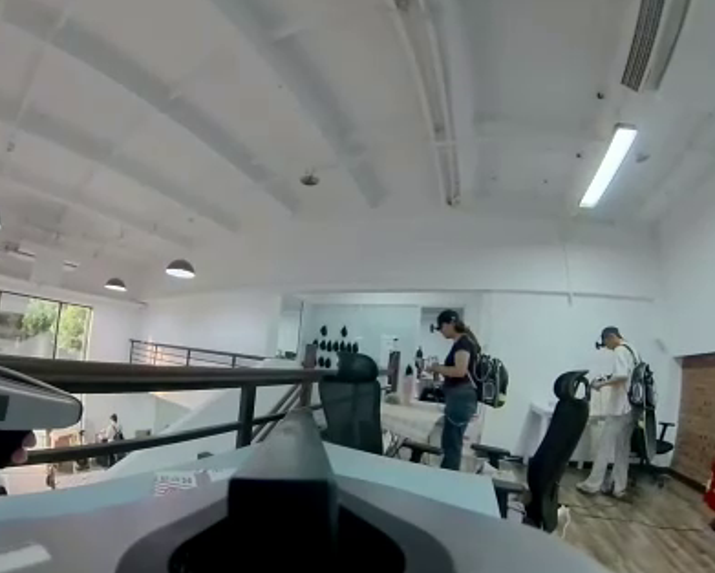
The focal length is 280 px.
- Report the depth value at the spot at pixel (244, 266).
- about 498.7 centimetres
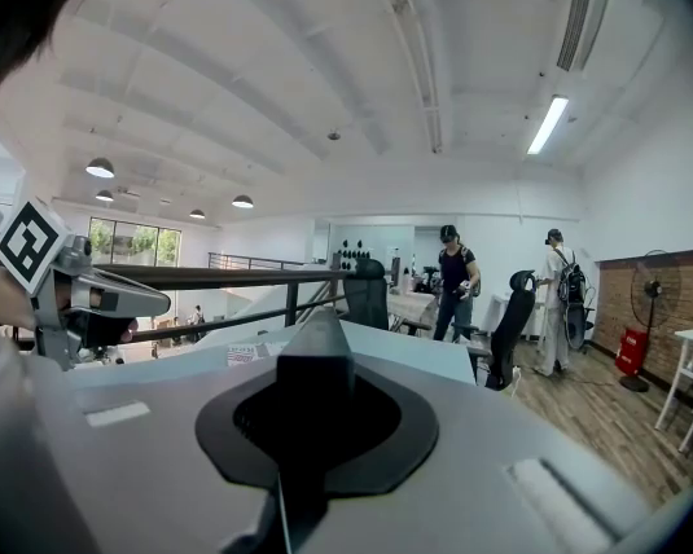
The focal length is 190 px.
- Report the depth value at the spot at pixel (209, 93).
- about 182.2 centimetres
